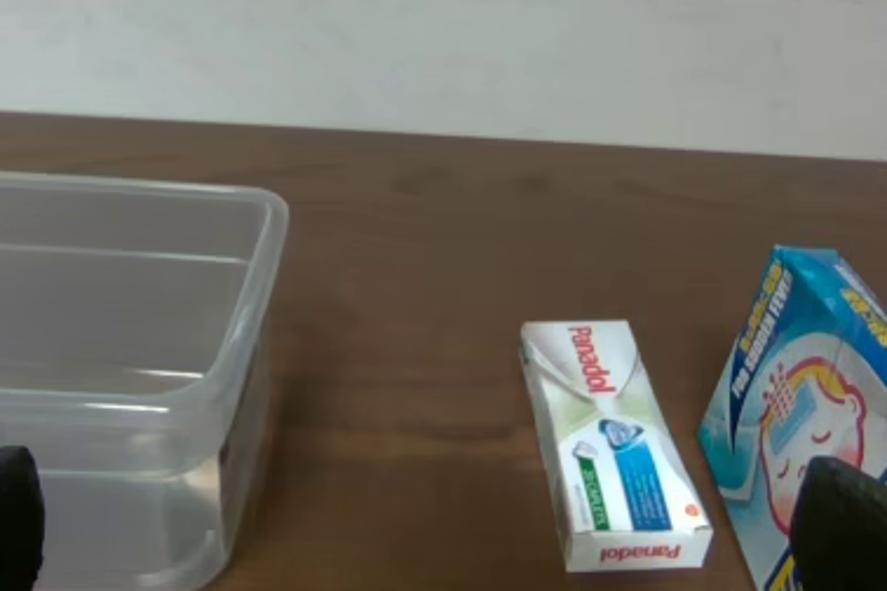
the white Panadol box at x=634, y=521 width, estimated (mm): 50
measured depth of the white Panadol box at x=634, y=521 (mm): 270
